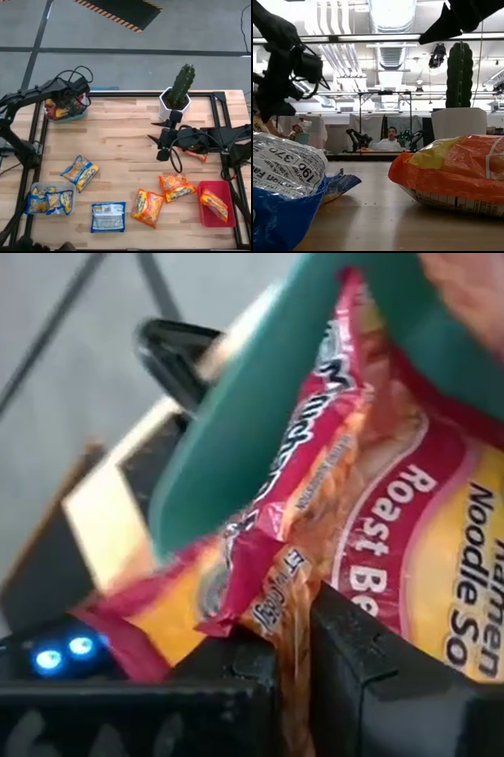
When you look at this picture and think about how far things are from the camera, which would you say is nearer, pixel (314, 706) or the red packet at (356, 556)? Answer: pixel (314, 706)
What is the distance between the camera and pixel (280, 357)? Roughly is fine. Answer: approx. 153 mm
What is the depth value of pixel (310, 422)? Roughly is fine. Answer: approx. 108 mm
